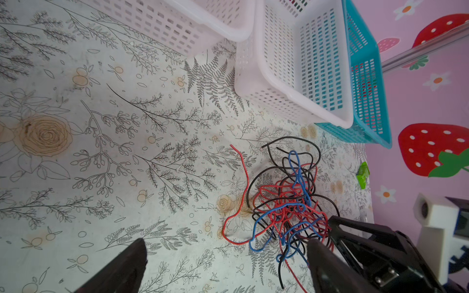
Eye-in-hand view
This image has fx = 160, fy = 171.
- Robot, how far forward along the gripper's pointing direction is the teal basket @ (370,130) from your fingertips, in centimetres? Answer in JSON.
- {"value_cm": 29.0}
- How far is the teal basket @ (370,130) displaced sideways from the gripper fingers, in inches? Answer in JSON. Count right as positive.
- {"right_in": 12.7}
